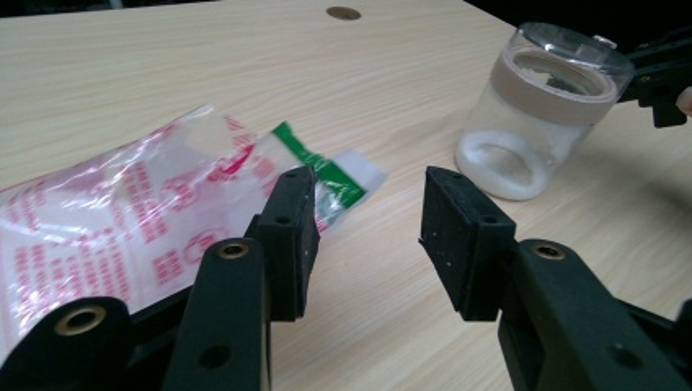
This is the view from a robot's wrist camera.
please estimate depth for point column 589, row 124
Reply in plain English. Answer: 23.5 cm, roughly.
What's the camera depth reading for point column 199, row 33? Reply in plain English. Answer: It's roughly 40.0 cm from the lens.
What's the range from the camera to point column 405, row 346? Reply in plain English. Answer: It's roughly 19.2 cm from the lens.
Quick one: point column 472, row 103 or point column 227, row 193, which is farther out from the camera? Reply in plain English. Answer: Point column 472, row 103.
